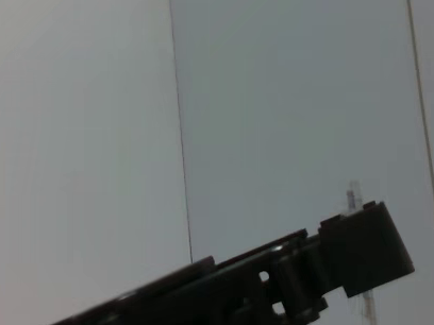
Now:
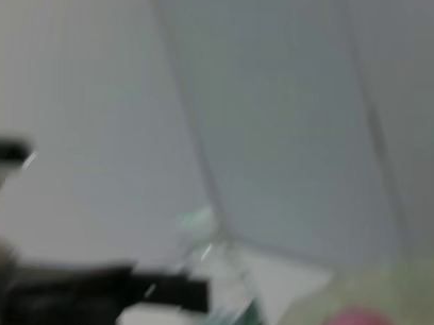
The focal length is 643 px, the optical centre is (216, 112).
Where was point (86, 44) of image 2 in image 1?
[91, 136]
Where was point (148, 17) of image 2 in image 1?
[166, 121]
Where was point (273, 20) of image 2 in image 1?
[323, 137]
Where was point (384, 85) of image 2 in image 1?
out of view
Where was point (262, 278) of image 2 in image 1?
out of view
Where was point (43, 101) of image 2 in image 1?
[25, 193]
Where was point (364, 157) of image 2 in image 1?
out of view
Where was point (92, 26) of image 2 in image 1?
[102, 118]
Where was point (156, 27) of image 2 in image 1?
[174, 134]
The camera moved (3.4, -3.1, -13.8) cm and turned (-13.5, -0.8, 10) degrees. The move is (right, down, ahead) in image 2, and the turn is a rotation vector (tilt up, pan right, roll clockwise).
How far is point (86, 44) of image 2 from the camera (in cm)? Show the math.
Same point in image 1: (91, 136)
Lens distortion: small
Without the rotation = (91, 136) rotated by (13.5, 0.8, -10) degrees = (91, 5)
Shift in y = 5 - 44 = -39 px
Pixels from centre = 5 - 112 = -107 px
Depth = (focal length · move down - pixels from centre · move ahead) / shift = (643 · (-3.1) - (-107) · (-13.8)) / (-39) = (-1993.3 - 1476.6) / (-39) = -3469.9 / (-39) = 89.0 cm
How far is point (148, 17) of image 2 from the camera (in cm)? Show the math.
Same point in image 1: (166, 121)
Lens distortion: small
Without the rotation = (166, 121) rotated by (13.5, 0.8, -10) degrees = (163, -24)
Shift in y = -24 - 17 = -41 px
Pixels from centre = -24 - 112 = -136 px
Depth = (focal length · move down - pixels from centre · move ahead) / shift = (643 · (-3.1) - (-136) · (-13.8)) / (-41) = (-1993.3 - 1876.8) / (-41) = -3870.1 / (-41) = 94.4 cm
